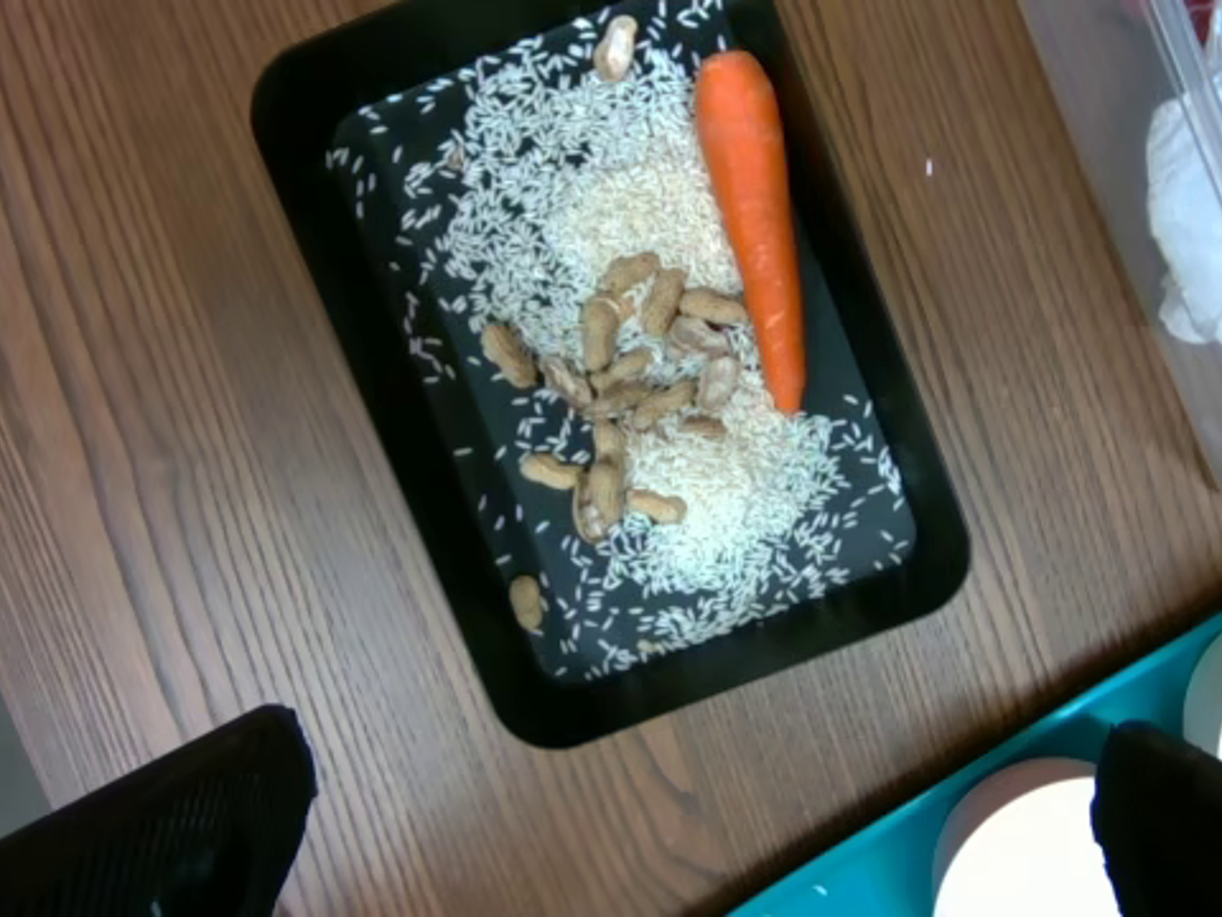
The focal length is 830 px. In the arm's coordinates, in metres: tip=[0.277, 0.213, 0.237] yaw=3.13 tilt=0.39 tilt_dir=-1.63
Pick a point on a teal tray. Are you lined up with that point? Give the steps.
Teal tray: pixel (869, 877)
Where the gripper would land: (691, 505)
Offset right in the image ≈ 0.076 m
Offset up in the image ≈ -0.159 m
Image right, in the arm's axes = (cos(yaw), sin(yaw)) = (cos(3.13), sin(3.13)) = (-1.000, 0.012)
Image up, in the arm's axes = (-sin(yaw), cos(yaw)) = (-0.012, -1.000)
Move = offset right · image right + offset up · image up = 0.076 · (-1.000, 0.012) + (-0.159) · (-0.012, -1.000) = (-0.074, 0.160) m
Target = tip + move = (0.277, 0.213) + (-0.074, 0.160) = (0.203, 0.373) m
Distance to move = √((-0.074)² + 0.160²) = 0.176 m
Lined up (within 0.02 m)? 0.176 ≥ 0.02, so no
